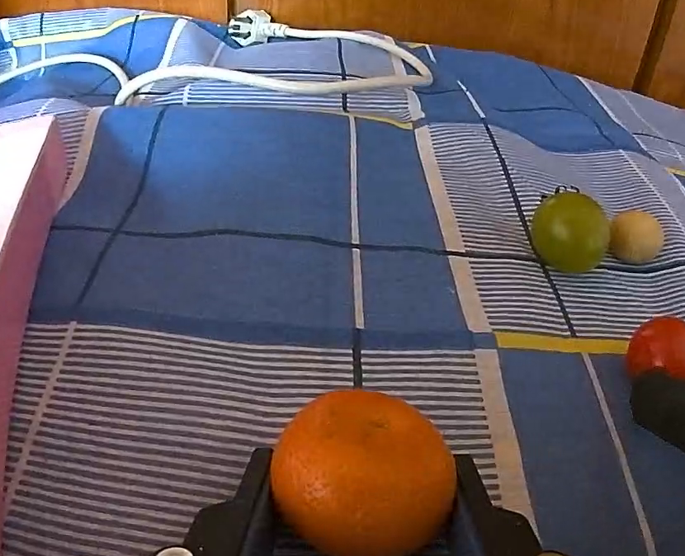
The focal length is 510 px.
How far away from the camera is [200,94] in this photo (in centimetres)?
26.1

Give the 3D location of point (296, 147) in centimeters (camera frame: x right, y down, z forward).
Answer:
(-2.2, -6.2, 23.6)

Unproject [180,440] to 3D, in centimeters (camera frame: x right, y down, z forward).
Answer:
(-4.3, 4.2, 12.4)

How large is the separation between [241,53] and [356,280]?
24.3cm

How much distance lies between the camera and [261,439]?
12.7 cm

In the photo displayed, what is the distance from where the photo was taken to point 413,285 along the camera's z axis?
0.588 feet

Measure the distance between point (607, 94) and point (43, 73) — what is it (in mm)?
454

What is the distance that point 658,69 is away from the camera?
0.411m

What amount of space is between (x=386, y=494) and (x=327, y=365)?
0.062 meters

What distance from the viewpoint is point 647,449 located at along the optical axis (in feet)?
0.421

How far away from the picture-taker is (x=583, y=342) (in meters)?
0.165

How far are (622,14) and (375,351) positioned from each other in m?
0.433

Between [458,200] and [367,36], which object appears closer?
[458,200]

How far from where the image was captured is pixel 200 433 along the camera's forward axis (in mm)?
126

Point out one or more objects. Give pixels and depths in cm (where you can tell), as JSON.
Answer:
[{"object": "white power cable", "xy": [281, 86]}, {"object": "orange mandarin", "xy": [364, 474], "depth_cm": 9.1}]

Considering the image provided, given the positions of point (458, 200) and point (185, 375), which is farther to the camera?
point (458, 200)

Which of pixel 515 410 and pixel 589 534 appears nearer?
pixel 589 534

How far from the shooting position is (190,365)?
0.143 metres
